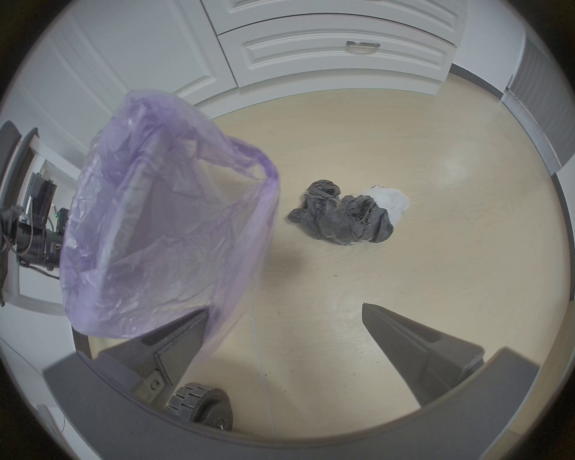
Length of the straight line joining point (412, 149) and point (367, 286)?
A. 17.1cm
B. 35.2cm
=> B. 35.2cm
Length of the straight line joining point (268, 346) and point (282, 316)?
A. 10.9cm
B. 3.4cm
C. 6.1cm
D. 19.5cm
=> C. 6.1cm
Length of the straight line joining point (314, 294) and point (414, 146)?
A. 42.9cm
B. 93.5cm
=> A. 42.9cm
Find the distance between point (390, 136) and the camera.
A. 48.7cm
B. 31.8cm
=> B. 31.8cm
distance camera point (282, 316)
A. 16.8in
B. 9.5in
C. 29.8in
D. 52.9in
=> B. 9.5in
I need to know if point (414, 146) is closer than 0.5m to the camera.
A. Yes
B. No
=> A. Yes
